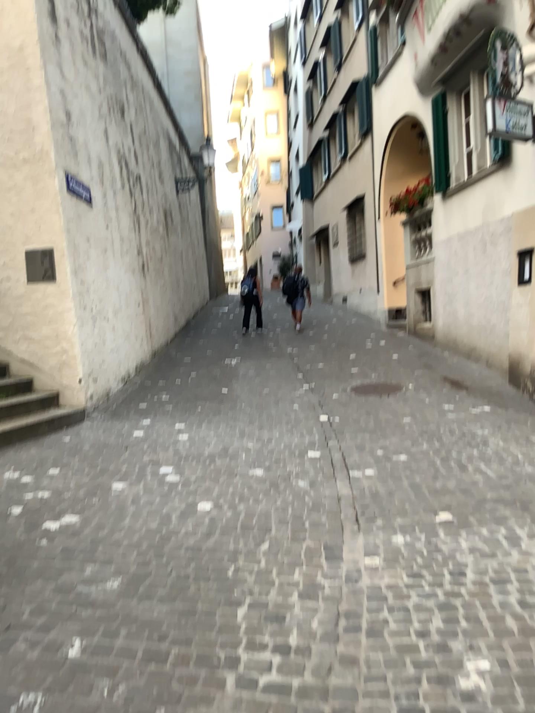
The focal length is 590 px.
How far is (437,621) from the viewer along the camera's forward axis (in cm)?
231

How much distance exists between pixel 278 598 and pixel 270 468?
6.08ft

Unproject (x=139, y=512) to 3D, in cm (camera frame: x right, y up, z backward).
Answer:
(-75, -97, -349)

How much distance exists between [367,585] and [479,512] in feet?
3.44

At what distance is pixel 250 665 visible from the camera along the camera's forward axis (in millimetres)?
2092

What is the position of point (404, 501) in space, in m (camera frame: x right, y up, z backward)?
(0.84, -0.93, -3.62)

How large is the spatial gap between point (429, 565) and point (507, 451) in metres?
1.97

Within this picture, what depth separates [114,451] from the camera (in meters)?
4.75

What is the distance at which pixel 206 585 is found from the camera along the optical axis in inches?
105

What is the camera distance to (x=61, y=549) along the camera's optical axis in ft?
9.94

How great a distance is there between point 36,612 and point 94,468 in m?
1.91

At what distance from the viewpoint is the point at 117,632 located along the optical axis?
7.55 feet

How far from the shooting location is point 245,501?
369 centimetres

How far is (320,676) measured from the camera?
2.02 meters

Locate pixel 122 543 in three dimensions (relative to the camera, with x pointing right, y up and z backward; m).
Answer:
(-0.75, -1.01, -3.09)

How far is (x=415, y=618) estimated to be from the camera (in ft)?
7.66
